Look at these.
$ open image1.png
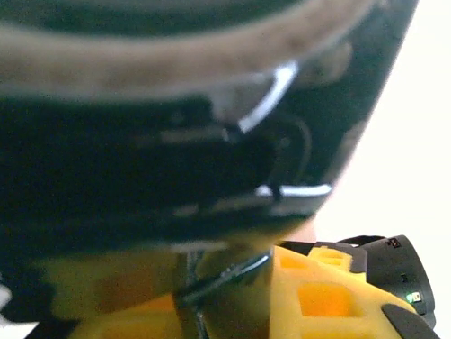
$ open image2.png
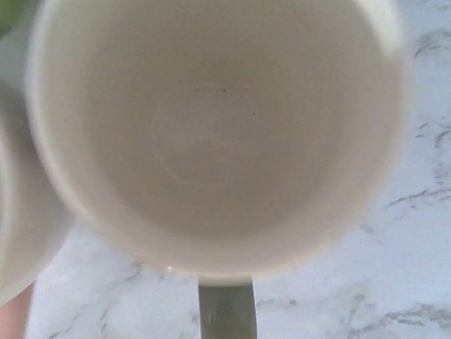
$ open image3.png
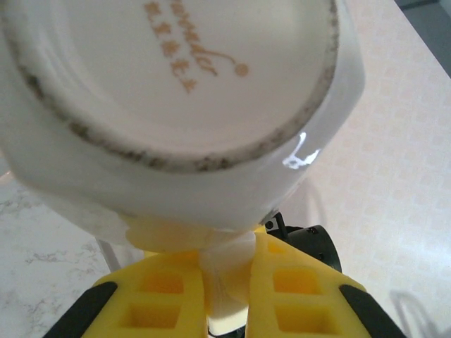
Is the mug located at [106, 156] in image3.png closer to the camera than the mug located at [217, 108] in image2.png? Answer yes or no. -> yes
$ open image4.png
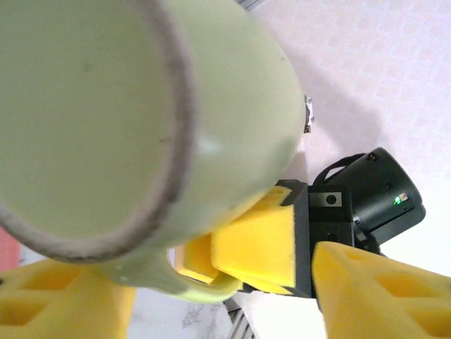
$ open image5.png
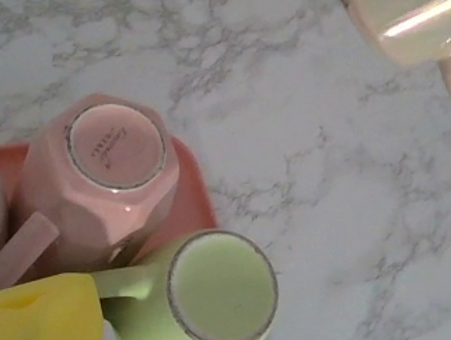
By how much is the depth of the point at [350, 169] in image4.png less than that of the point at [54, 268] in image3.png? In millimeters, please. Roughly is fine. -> 249
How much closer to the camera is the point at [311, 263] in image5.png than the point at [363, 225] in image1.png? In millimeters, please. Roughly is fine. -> 201
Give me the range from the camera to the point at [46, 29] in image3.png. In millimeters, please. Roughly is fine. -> 48
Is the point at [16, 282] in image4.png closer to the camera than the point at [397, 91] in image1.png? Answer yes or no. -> yes
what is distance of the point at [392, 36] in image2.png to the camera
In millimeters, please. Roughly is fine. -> 91
